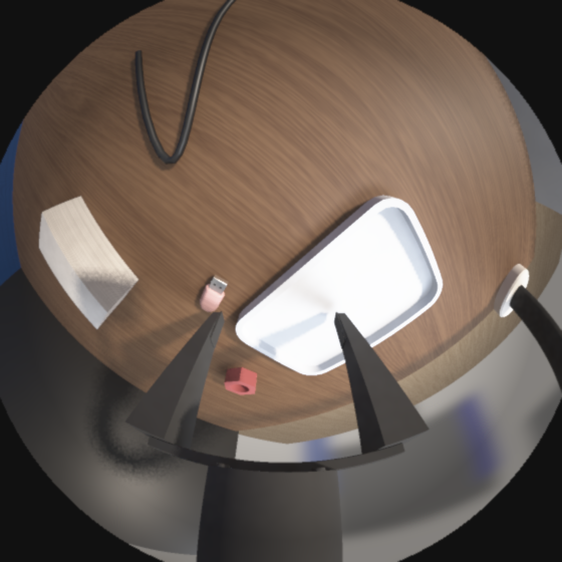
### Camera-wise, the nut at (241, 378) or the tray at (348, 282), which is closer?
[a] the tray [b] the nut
[a]

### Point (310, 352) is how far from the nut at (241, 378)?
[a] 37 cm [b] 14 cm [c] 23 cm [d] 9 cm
[d]

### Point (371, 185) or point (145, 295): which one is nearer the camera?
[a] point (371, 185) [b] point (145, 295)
[a]

